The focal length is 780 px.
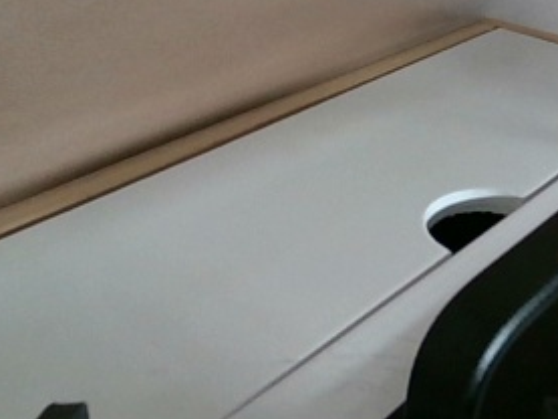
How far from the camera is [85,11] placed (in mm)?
236

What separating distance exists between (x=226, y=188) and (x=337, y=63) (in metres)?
0.092

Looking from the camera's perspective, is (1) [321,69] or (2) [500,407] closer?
(2) [500,407]

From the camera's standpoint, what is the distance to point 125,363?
0.199 m

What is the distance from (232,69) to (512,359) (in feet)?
0.496

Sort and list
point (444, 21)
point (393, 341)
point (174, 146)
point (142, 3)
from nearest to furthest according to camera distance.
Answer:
point (393, 341)
point (142, 3)
point (174, 146)
point (444, 21)

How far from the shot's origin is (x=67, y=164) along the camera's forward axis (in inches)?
9.99

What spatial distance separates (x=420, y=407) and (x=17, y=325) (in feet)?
0.358

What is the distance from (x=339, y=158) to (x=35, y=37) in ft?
0.362

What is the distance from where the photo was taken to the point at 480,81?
338 mm

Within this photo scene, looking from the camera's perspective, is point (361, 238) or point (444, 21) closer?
point (361, 238)

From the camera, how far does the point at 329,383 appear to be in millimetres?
190

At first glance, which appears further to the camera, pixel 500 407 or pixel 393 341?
pixel 393 341

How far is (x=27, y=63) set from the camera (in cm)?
23.0

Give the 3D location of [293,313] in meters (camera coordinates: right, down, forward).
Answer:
(0.004, 0.027, 0.211)

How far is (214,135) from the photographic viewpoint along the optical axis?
0.955 ft

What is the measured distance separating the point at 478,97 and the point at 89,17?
16.6 centimetres

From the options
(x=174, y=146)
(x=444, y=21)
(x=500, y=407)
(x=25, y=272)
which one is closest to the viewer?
(x=500, y=407)

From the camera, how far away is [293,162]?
0.918 ft

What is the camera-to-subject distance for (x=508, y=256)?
0.562 feet

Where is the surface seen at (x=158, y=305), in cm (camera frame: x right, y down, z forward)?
(-3.1, 2.5, 21.6)

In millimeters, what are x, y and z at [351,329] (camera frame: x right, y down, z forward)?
(19, 31, 206)

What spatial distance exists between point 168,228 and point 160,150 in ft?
0.148
